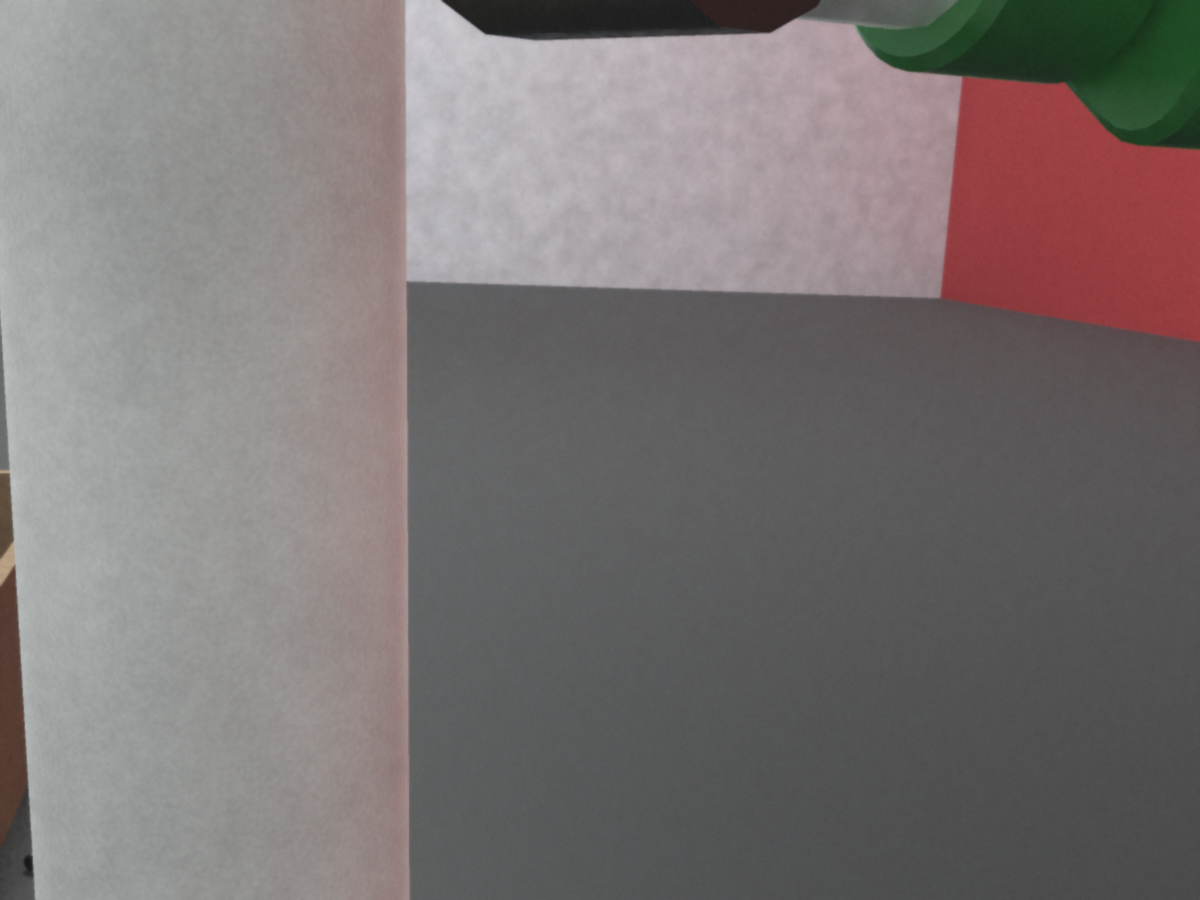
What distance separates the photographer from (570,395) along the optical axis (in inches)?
86.90

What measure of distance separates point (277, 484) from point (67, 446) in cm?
2.3

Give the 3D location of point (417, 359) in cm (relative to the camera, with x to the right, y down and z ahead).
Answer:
(-29.4, -14.6, 250.4)

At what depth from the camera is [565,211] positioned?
13.962 ft

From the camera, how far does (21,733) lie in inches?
29.28

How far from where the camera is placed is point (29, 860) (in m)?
0.673

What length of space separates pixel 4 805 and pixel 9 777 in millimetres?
15

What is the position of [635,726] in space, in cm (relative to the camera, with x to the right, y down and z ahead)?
(2.0, 16.0, 89.8)

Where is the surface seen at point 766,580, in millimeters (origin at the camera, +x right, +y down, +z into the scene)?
(133, 105, 1246)

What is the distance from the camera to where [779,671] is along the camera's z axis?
1.015 metres

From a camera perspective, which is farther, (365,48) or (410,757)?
(410,757)

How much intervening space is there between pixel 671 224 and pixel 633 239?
0.123m

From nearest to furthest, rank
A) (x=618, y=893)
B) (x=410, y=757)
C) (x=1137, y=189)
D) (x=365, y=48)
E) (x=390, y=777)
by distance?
(x=365, y=48), (x=390, y=777), (x=618, y=893), (x=410, y=757), (x=1137, y=189)

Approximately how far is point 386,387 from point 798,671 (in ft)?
2.836

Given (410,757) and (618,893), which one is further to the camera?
(410,757)

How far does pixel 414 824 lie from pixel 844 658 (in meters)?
0.400

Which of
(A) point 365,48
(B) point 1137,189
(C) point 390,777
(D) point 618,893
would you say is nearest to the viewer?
(A) point 365,48

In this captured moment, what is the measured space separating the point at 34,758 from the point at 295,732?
0.033 m

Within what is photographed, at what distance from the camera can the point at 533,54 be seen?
4140 mm

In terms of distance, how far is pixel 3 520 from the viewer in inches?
35.82

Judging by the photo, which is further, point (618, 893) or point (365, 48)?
point (618, 893)

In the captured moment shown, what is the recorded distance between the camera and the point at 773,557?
4.345 ft

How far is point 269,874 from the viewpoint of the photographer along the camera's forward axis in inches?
7.05
